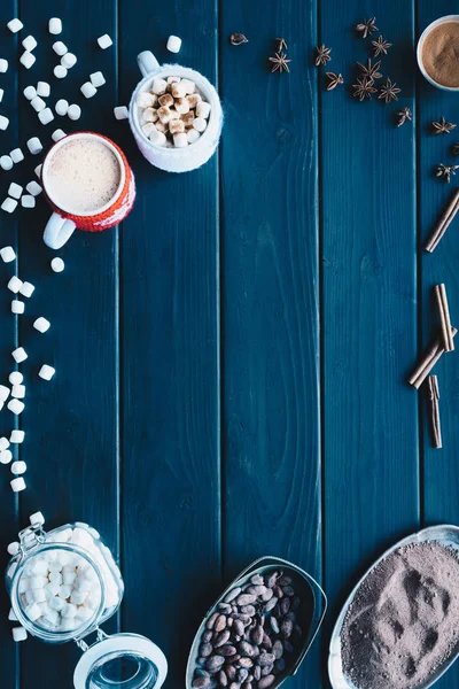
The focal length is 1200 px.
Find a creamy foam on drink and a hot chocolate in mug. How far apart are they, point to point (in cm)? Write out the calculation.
Creamy foam on drink: pixel (83, 176), depth ≈ 112.6 cm
Hot chocolate in mug: pixel (172, 153), depth ≈ 113.2 cm
Offset in the image plane ≈ 8.7 cm
Depth offset = 113.2 − 112.6 = 0.6 cm
Distance = √(offset in the image plane² + depth offset²) = √(8.7² + 0.6²) = 8.7 cm
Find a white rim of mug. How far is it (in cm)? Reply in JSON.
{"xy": [165, 75], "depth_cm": 113.8}
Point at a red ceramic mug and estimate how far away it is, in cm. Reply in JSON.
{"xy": [70, 208], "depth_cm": 112.2}
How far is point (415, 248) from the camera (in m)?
1.200
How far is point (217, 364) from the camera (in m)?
1.194
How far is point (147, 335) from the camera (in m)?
1.194
